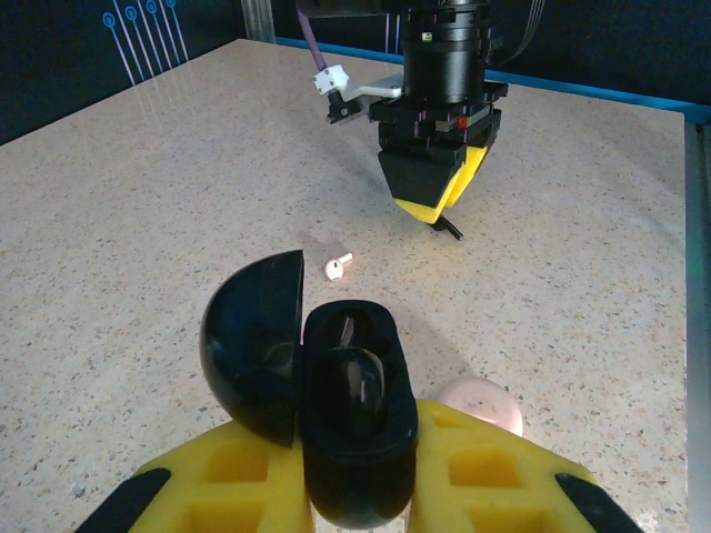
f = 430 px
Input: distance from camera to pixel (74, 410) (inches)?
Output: About 10.3in from the camera.
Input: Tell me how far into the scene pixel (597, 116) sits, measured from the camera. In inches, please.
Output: Somewhere near 20.8in.
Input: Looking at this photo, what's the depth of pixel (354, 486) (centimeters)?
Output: 6.5cm from the camera.
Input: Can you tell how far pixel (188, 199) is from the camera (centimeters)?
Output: I'd estimate 41.9cm.
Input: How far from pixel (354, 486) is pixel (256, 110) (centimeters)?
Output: The distance is about 56.1cm.
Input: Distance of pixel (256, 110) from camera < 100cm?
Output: yes
